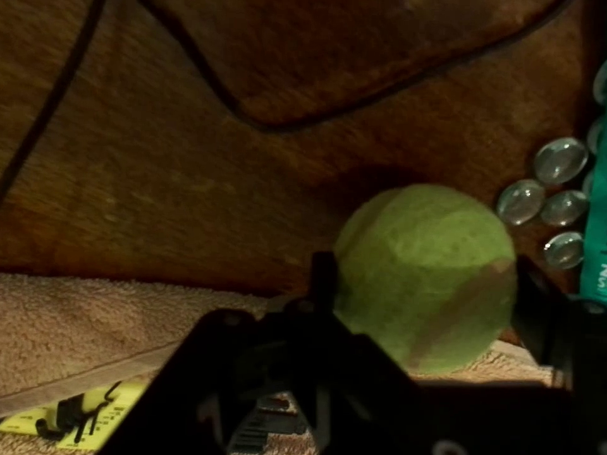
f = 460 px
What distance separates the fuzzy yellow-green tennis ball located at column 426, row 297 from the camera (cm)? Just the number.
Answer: 13.4
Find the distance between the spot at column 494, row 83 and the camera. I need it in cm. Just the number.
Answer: 15.6
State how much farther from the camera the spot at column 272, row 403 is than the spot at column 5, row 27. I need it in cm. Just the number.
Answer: 10.3
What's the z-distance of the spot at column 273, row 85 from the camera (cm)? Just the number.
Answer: 15.5
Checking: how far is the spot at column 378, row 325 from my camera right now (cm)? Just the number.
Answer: 13.9
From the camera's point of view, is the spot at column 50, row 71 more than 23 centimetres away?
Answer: No.
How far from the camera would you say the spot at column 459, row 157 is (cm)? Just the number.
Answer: 17.3
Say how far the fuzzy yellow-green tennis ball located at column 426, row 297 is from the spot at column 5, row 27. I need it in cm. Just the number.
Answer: 14.7
